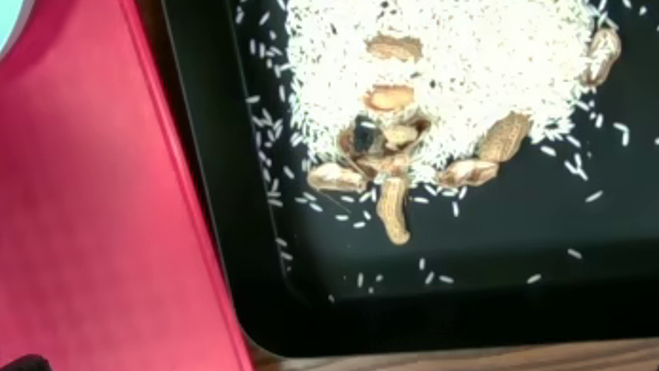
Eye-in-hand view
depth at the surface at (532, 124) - 0.26 m.
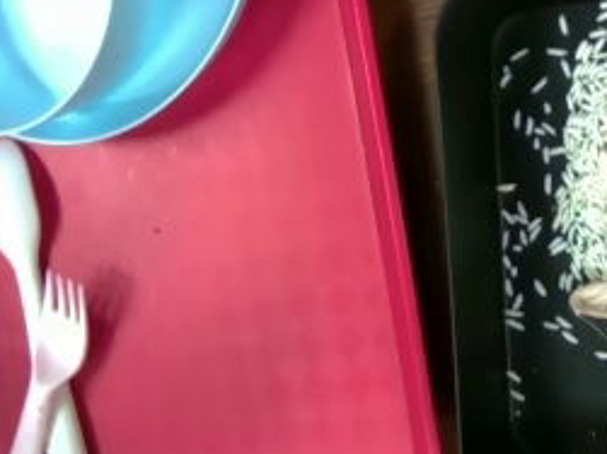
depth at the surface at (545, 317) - 0.27 m.
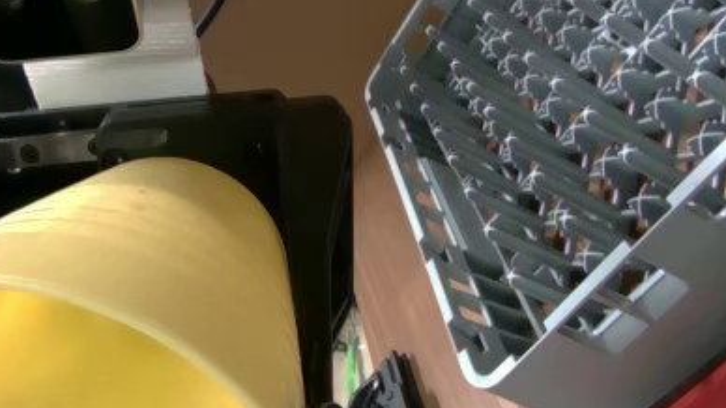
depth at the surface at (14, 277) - 0.06 m.
